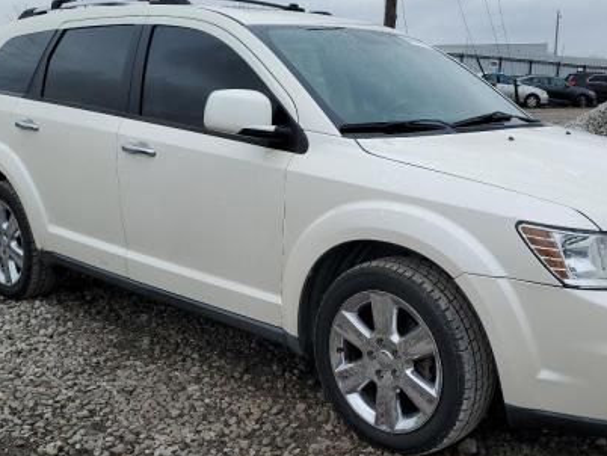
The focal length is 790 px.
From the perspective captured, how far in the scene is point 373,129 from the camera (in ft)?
11.1

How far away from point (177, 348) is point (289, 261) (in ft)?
4.21

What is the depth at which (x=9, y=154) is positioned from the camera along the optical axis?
16.1 ft

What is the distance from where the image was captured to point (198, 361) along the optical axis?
13.7ft

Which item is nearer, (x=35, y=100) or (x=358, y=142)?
(x=358, y=142)

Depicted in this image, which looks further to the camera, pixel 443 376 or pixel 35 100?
pixel 35 100

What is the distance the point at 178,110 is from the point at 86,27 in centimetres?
110

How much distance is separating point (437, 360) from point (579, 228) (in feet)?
2.33

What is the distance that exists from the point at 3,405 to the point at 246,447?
48.2 inches

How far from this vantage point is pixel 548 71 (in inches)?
1964

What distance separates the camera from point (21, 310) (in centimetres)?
498

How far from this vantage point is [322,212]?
3214 millimetres

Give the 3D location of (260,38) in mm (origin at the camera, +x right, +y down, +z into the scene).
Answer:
(-193, -860, 3654)

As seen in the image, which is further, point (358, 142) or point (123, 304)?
point (123, 304)

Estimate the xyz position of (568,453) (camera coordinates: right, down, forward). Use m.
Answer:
(1.09, 0.93, 3.17)

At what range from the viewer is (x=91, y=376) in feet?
13.2

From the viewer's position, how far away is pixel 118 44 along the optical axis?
14.2 feet

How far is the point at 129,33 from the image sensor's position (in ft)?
14.0

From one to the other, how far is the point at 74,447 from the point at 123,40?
2147 mm

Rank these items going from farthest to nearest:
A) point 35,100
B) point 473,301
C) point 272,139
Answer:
point 35,100 > point 272,139 > point 473,301

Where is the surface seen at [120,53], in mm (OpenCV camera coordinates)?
(-969, -922, 4298)

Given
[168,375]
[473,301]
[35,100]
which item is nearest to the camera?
[473,301]

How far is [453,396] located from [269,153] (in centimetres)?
130
